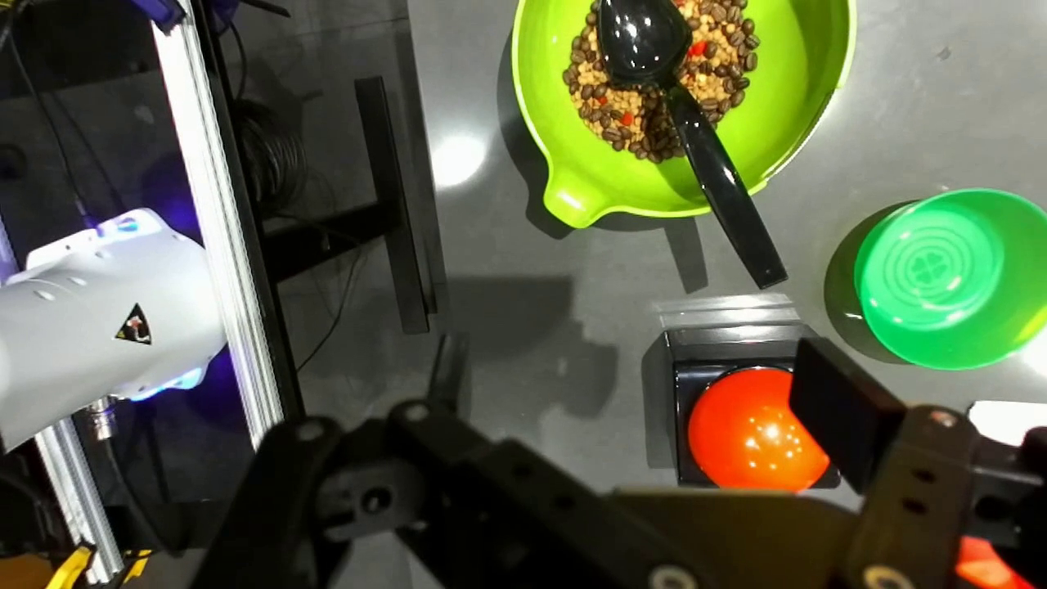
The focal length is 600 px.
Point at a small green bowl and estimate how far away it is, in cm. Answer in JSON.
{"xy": [940, 278], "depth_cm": 42.3}
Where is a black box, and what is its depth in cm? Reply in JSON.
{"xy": [684, 392], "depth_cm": 39.8}
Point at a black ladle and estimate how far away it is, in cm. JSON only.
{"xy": [721, 185], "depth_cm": 34.6}
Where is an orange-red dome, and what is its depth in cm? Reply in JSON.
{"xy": [756, 429], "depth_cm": 36.5}
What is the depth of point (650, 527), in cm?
8.3
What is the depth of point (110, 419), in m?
0.597
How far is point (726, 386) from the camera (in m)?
0.384
